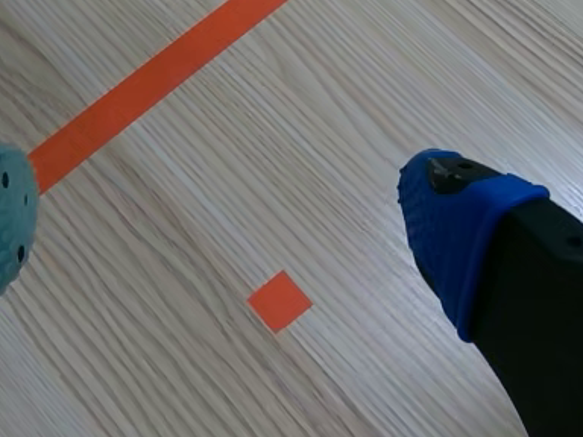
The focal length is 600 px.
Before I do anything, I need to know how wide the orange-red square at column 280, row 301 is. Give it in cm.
2.1 centimeters
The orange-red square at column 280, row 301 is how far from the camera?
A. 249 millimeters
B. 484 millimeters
A. 249 millimeters
